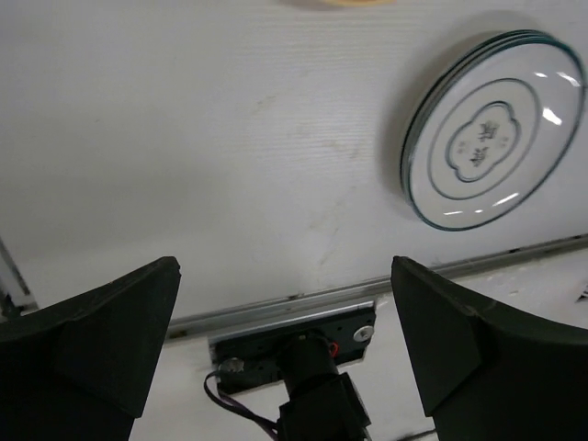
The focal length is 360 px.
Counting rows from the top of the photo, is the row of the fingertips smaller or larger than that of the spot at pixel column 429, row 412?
The row number is smaller for the fingertips.

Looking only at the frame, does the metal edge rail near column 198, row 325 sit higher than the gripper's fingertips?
No.

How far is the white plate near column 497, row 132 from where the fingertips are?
My estimate: 0.290 meters.

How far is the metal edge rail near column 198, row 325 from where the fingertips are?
My estimate: 0.264 meters.

